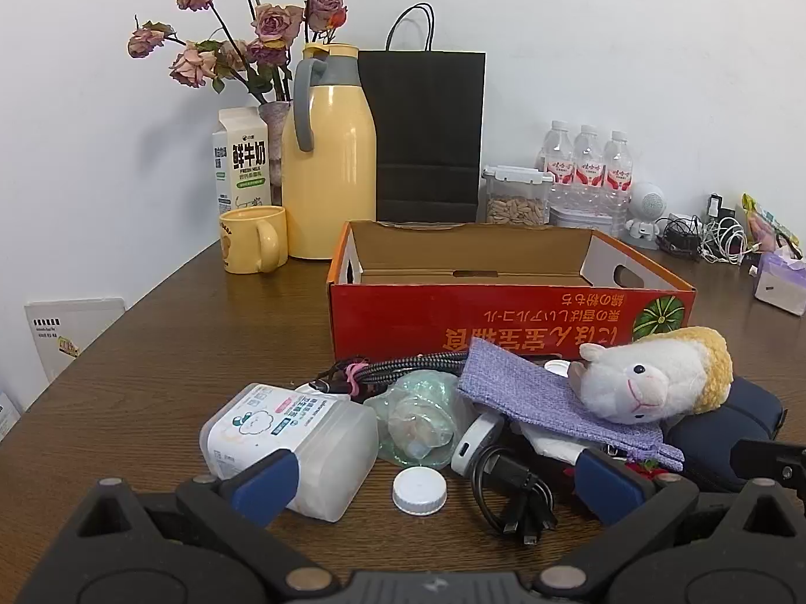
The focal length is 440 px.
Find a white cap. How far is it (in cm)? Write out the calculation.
Position in the image: (419, 492)
Edge pixels: (391, 491), (447, 491)
Size in pixels = 447 − 391 = 56 px
True size ≈ 2.9 cm
Depth = focal length × true size / size in pixels = 440 × 2.9 / 56 = 22.8 cm
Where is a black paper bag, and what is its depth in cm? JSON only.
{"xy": [422, 138], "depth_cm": 66.0}
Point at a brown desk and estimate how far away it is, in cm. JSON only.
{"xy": [149, 353], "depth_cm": 35.3}
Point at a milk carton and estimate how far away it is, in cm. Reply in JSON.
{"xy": [239, 155], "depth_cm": 58.1}
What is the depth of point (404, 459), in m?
0.247
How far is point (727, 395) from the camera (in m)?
0.253
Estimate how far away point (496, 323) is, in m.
0.342
